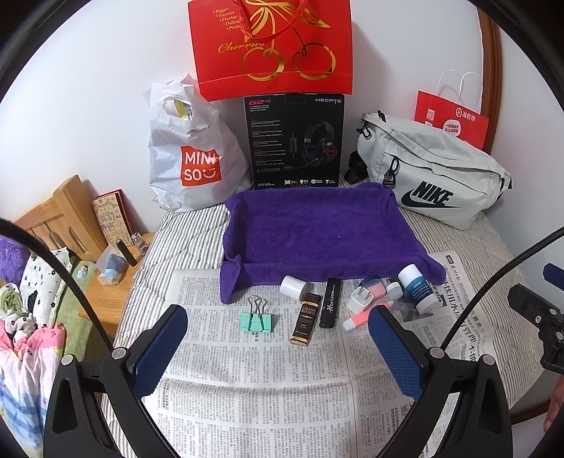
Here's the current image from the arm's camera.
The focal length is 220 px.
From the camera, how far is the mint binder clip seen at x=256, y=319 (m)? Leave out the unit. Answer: 0.285
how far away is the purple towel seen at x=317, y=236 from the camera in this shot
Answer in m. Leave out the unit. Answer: 0.391
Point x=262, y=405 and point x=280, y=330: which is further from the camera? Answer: point x=280, y=330
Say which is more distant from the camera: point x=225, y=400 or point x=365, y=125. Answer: point x=365, y=125
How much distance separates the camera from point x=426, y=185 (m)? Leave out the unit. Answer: 0.364
